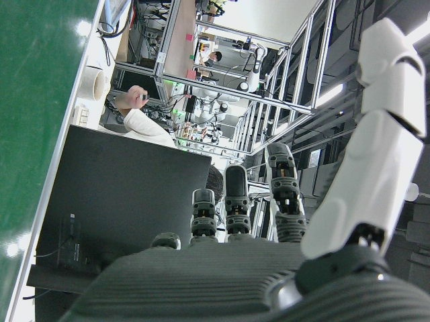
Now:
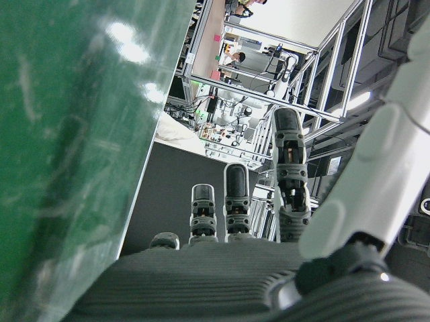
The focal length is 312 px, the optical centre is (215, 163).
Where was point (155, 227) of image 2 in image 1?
[116, 216]
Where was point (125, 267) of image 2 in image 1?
on the gripper
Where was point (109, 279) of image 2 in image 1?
on the gripper
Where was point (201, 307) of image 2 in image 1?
on the gripper
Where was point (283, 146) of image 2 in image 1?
moved
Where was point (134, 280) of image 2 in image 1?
on the gripper
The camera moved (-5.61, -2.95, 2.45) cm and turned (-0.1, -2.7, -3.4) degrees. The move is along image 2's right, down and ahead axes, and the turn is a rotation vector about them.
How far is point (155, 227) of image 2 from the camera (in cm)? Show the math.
In image 1: (116, 216)
Lens distortion: small
Corrected for the turn = (116, 216) rotated by (0.1, 2.7, 3.4) degrees = (129, 209)
Shift in x = 129 - 155 = -26 px
Pixels from centre = 129 - 215 = -86 px
Depth = (focal length · move right - pixels from centre · move ahead) / shift = (312 · (-5.61) - (-86) · 2.45) / (-26) = (-1750.32 - (-210.7)) / (-26) = -1539.62 / (-26) = 59.2 cm
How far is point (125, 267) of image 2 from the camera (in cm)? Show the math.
In image 1: it moves with the camera, so can't triangulate
Depth by eye ≈ 8.5 cm
